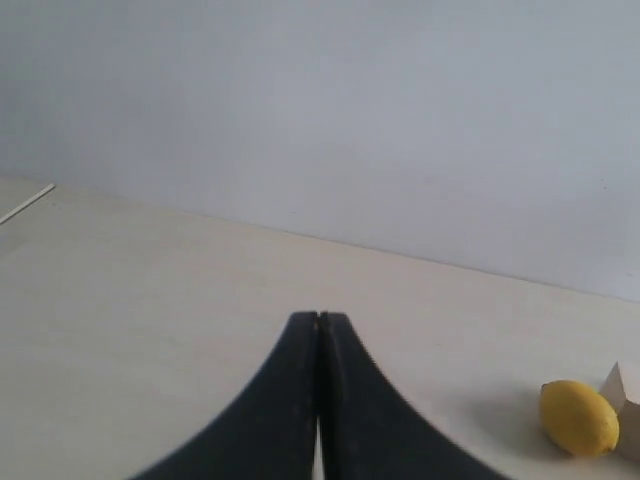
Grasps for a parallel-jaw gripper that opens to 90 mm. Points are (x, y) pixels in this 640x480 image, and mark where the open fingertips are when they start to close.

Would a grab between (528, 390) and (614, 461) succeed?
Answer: Yes

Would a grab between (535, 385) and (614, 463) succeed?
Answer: Yes

